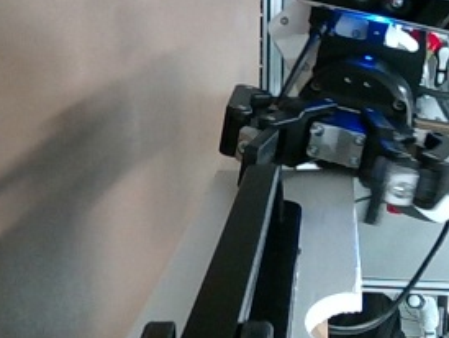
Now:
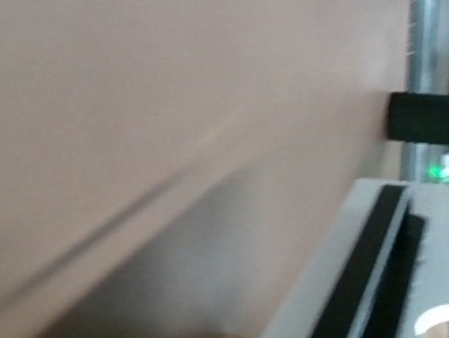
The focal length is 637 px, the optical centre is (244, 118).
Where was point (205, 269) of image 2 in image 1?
[49, 290]
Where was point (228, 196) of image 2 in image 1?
[73, 202]
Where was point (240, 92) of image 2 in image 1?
[81, 83]
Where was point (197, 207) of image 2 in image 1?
[34, 216]
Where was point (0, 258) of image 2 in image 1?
out of view
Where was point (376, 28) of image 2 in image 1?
[227, 29]
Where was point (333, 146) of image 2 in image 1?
[189, 150]
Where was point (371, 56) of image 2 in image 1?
[223, 57]
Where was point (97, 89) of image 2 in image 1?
out of view
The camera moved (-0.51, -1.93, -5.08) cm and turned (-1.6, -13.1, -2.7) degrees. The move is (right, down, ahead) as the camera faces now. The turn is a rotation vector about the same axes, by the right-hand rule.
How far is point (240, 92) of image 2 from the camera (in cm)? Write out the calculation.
Match in image 1: (81, 83)
Lens distortion: small
With the camera's turn undone = (81, 83) rotated by (1.6, 13.1, 2.7) degrees = (232, 62)
Disparity in y = 62 - 92 = -30 px
Pixels from centre = 62 - 118 = -56 px
Depth = (focal length * move down - pixels from centre * move ahead) / disparity = (637 * (-1.93) - (-56) * (-5.08)) / (-30) = (-1229.41 - 284.48) / (-30) = -1513.89 / (-30) = 50.5 cm
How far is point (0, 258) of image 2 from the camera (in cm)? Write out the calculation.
Match in image 1: out of view, so can't triangulate
Estimated depth: about 26.6 cm
